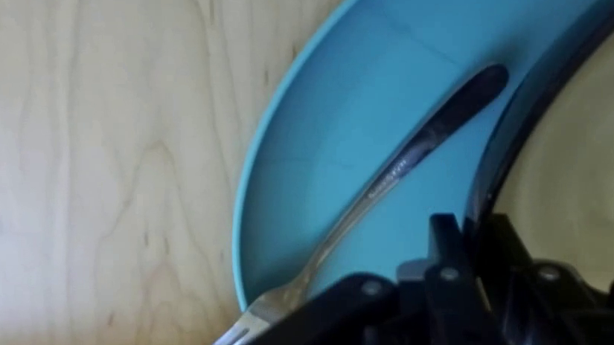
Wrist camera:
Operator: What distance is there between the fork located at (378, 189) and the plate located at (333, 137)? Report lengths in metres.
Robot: 0.027 metres
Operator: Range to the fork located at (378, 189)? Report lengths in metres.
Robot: 0.197 metres
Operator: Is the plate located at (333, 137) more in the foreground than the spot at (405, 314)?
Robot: No
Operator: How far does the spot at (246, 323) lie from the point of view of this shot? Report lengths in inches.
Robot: 8.0 inches
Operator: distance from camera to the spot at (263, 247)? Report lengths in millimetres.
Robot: 200 millimetres
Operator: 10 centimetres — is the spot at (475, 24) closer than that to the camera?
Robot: No
